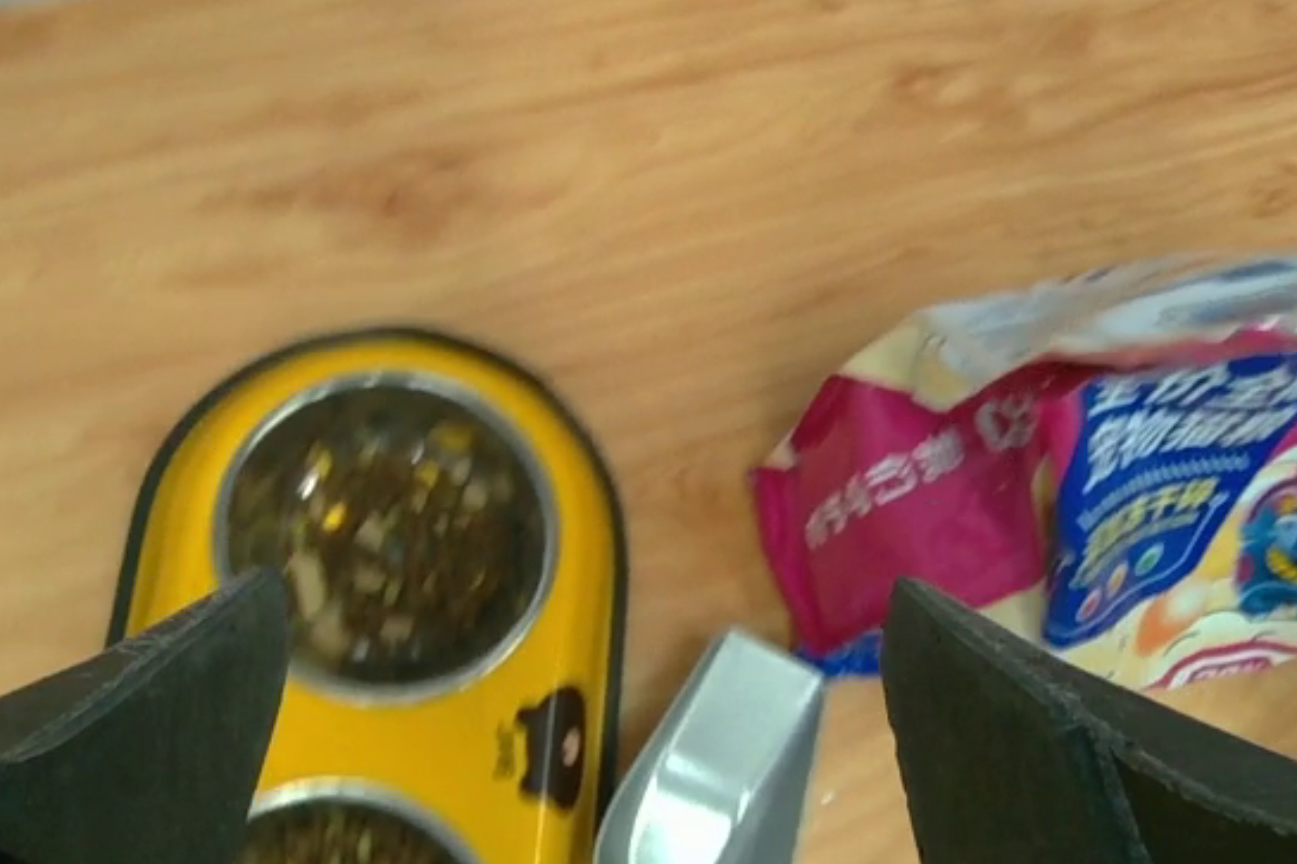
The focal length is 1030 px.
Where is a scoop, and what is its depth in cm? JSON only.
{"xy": [696, 846], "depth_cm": 44.6}
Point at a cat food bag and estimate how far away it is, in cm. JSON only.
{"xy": [1200, 455], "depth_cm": 33.1}
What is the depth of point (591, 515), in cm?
45.1
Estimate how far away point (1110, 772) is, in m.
0.085
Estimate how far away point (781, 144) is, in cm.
56.6
